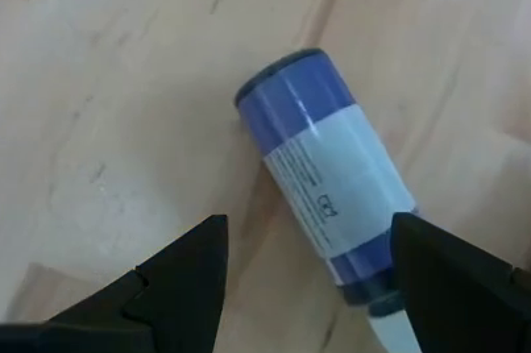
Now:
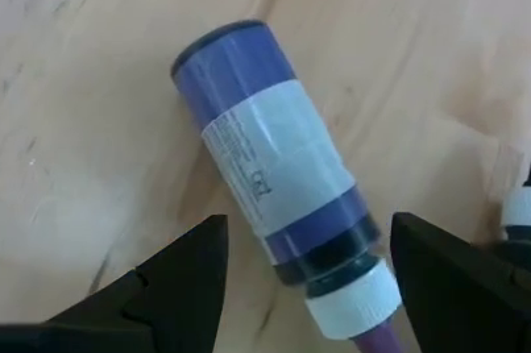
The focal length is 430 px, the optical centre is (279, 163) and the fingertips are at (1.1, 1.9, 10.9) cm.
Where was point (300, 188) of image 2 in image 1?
[366, 211]
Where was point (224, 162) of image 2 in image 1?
[288, 186]
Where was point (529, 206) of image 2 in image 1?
out of view
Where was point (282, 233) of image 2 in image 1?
[347, 255]
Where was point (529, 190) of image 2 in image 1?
out of view
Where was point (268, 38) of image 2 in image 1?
[327, 66]
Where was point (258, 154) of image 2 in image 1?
[324, 179]
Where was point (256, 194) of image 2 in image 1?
[321, 217]
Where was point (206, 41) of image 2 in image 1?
[269, 72]
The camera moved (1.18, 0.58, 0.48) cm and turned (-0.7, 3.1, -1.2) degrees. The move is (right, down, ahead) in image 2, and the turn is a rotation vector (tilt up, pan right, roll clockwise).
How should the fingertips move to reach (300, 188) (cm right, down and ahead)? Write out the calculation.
Same point in image 1: (366, 211)
Lens distortion: small
Corrected for the turn = (366, 211) rotated by (0.7, -3.1, 1.2) degrees = (341, 207)
Shift in x = 341 - 300 = 41 px
Pixels from centre = 341 - 279 = 62 px
Depth = (focal length * move right - pixels from centre * move ahead) / shift = (430 * 1.18 - 62 * 0.48) / 41 = (507.4 - 29.76) / 41 = 477.64 / 41 = 11.6 cm
Right of the camera = (x - centre x) * depth / focal length = (300 - 279) * 11.6 / 430 = 0.6 cm
Down from the camera = (y - centre y) * depth / focal length = (188 - 163) * 11.6 / 430 = 0.7 cm
From the fingertips = (right, down, depth) - fingertips = (0.6, 0.7, 11.6) - (1.1, 1.9, 10.9) = (-0.5, -1.2, 0.7) cm
Between the fingers? maybe
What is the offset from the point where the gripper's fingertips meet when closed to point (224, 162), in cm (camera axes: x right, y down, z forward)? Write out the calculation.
Same point in image 1: (288, 186)
Lens distortion: small
Corrected for the turn = (288, 186) rotated by (0.7, -3.1, 1.2) degrees = (264, 181)
Shift in x = 264 - 224 = 40 px
Pixels from centre = 264 - 279 = -15 px
Depth = (focal length * move right - pixels from centre * move ahead) / shift = (430 * 1.18 - (-15) * 0.48) / 40 = (507.4 - (-7.2)) / 40 = 514.6 / 40 = 12.9 cm
Right of the camera = (x - centre x) * depth / focal length = (224 - 279) * 12.9 / 430 = -1.6 cm
Down from the camera = (y - centre y) * depth / focal length = (162 - 163) * 12.9 / 430 = 0.0 cm
From the fingertips = (right, down, depth) - fingertips = (-1.6, 0.0, 12.9) - (1.1, 1.9, 10.9) = (-2.7, -1.9, 2.0) cm
Between the fingers? no
